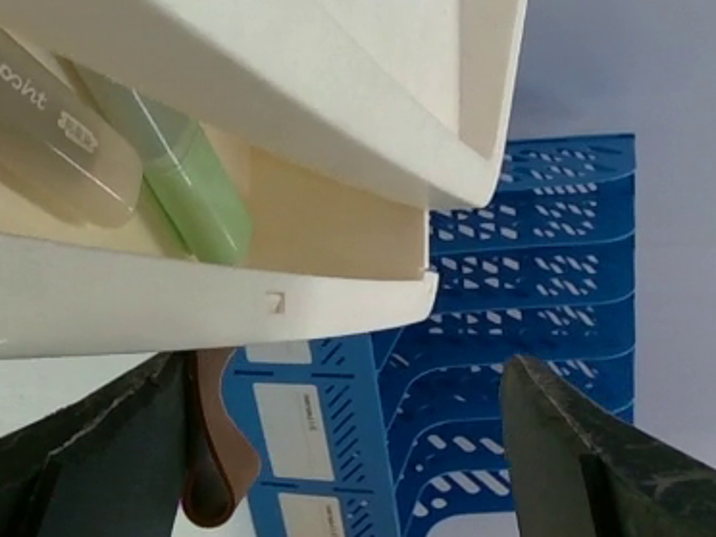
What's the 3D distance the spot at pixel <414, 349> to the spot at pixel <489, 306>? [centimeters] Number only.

8

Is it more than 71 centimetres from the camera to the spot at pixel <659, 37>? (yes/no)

no

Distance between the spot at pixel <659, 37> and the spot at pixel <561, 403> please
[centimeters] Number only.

51

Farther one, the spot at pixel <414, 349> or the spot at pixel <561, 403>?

spot at pixel <414, 349>

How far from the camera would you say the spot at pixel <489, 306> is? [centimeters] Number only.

68

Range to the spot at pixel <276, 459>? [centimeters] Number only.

59

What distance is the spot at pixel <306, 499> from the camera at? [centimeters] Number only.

60

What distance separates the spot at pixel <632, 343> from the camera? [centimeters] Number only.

66

